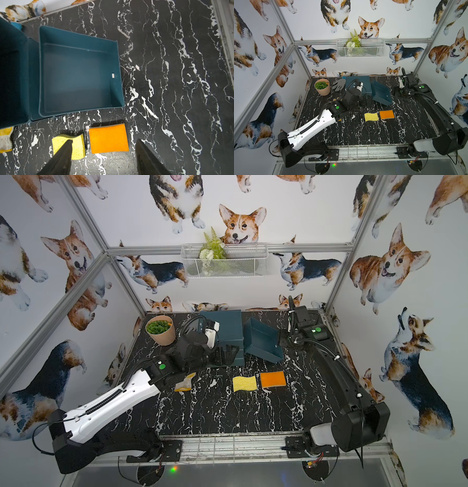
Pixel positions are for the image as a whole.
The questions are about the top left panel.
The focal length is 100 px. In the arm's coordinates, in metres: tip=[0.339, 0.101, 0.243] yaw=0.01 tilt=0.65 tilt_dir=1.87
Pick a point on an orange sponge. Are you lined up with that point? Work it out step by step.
Orange sponge: pixel (108, 138)
Going straight down, the gripper lands at: (119, 117)
Error right in the picture ≈ -0.034 m
Error up in the picture ≈ -0.058 m
Picture right, in the arm's axes = (cos(yaw), sin(yaw)) = (cos(0.01), sin(0.01)) = (1.000, 0.010)
Picture up, in the arm's axes = (-sin(yaw), cos(yaw)) = (-0.010, 1.000)
Move = error right · picture right + error up · picture up = -0.034 · (1.000, 0.010) + (-0.058) · (-0.010, 1.000) = (-0.033, -0.058) m
Target = tip + move = (0.339, 0.101) + (-0.033, -0.058) = (0.306, 0.043) m
Distance to move = √((-0.033)² + (-0.058)²) = 0.067 m
Lined up (within 0.02 m)? 0.067 ≥ 0.02, so no
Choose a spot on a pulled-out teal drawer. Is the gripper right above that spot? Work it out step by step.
Pulled-out teal drawer: pixel (78, 72)
Going straight down, the gripper lands at: (119, 117)
Error right in the picture ≈ -0.110 m
Error up in the picture ≈ 0.120 m
Picture right, in the arm's axes = (cos(yaw), sin(yaw)) = (cos(0.01), sin(0.01)) = (1.000, 0.010)
Picture up, in the arm's axes = (-sin(yaw), cos(yaw)) = (-0.010, 1.000)
Move = error right · picture right + error up · picture up = -0.110 · (1.000, 0.010) + 0.120 · (-0.010, 1.000) = (-0.111, 0.119) m
Target = tip + move = (0.339, 0.101) + (-0.111, 0.119) = (0.228, 0.220) m
Distance to move = √((-0.111)² + 0.119²) = 0.163 m
Lined up (within 0.02 m)? 0.163 ≥ 0.02, so no
